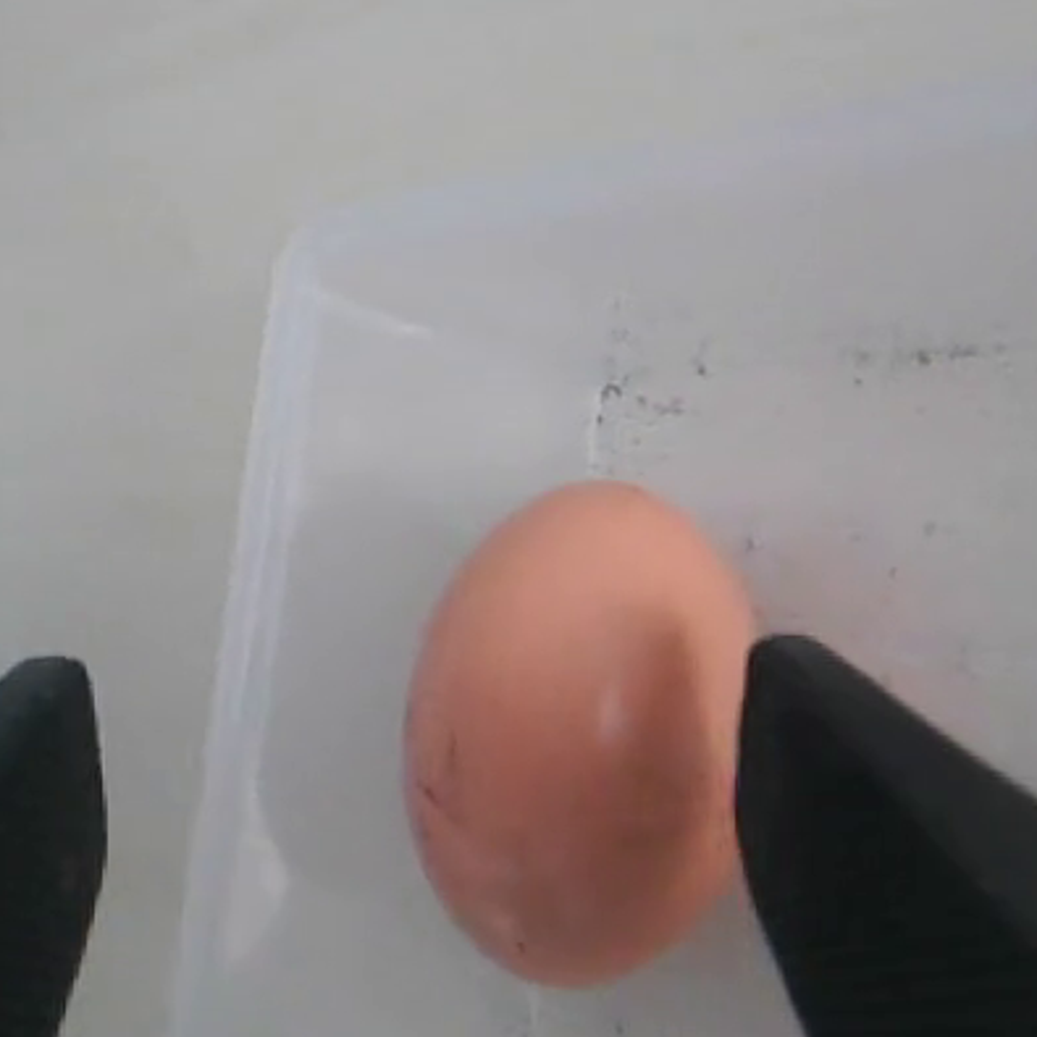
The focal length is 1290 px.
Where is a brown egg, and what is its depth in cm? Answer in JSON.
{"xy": [578, 681], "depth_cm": 13.9}
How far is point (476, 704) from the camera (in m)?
0.145
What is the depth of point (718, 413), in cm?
18.7
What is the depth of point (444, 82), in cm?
24.9
